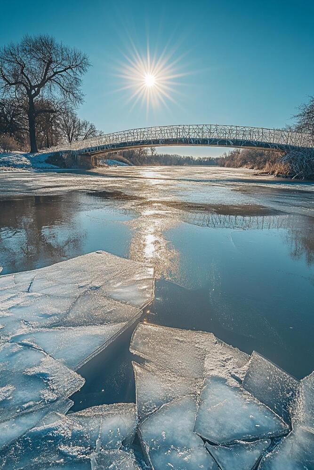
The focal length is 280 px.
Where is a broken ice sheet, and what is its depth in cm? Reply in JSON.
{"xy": [183, 350], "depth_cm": 162.9}
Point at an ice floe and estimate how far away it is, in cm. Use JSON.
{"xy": [234, 415], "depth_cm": 148.4}
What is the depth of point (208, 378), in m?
1.562
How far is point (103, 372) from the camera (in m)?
1.569
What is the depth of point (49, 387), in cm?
153.1
